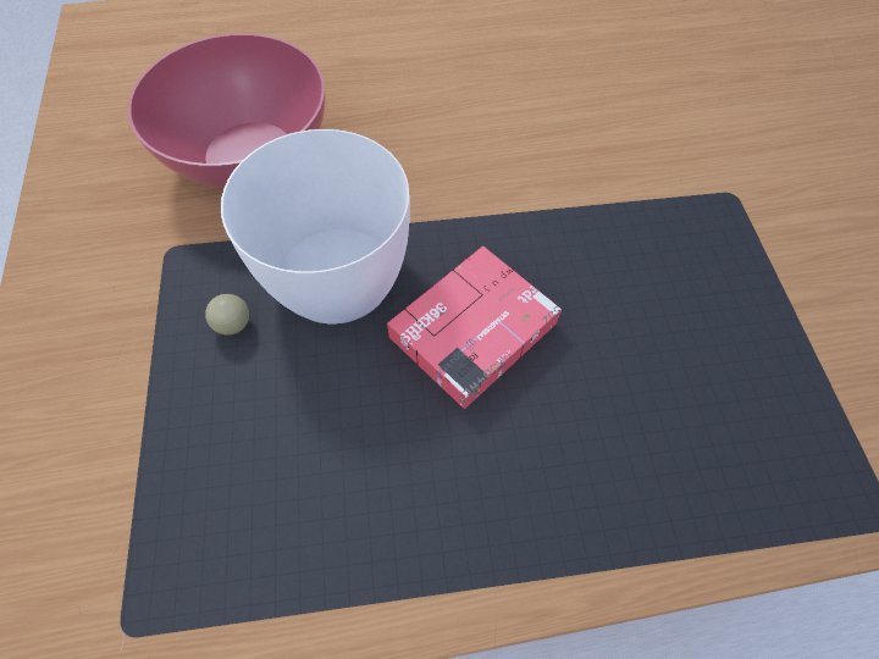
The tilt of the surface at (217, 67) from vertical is 24 degrees.
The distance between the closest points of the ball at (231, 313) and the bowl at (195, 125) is 12 cm.
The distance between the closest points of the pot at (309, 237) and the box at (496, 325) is 2 cm.
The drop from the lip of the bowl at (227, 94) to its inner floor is 8 cm.
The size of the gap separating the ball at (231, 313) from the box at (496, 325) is 14 cm.
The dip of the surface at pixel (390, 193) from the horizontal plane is 83 degrees.
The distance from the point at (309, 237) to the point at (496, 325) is 23 cm.
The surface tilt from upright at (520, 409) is 90 degrees.
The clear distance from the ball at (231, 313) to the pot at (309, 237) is 3 cm.
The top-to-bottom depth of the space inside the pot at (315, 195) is 12 cm.
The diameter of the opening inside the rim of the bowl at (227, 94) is 20 cm.
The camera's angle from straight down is 29 degrees.
